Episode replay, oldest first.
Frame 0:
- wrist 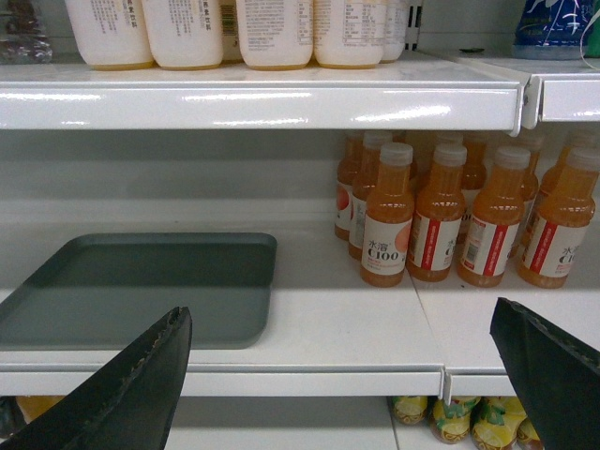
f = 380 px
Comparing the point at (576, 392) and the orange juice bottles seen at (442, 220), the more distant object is the orange juice bottles seen at (442, 220).
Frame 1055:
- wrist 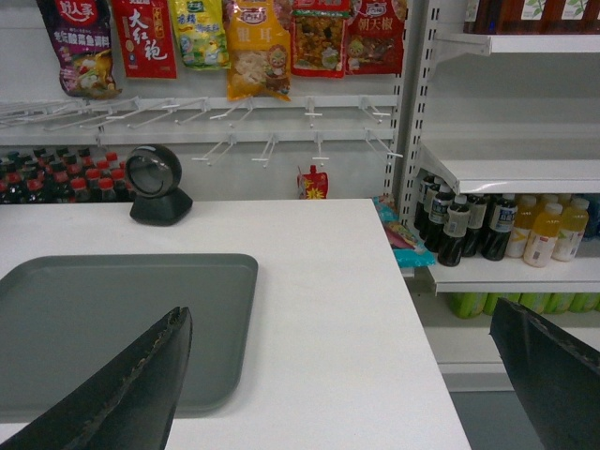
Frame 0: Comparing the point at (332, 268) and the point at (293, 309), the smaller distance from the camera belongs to the point at (293, 309).
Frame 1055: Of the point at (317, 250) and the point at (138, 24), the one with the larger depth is the point at (138, 24).
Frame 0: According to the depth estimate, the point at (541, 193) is 51.5 centimetres from the camera.
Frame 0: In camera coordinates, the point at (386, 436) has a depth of 63.3 centimetres.
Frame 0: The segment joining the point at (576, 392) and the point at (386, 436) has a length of 64.7 centimetres.
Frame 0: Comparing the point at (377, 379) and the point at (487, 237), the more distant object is the point at (487, 237).
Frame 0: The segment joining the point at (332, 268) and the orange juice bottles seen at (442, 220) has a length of 17.7 centimetres.
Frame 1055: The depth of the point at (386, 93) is 107.2 centimetres.
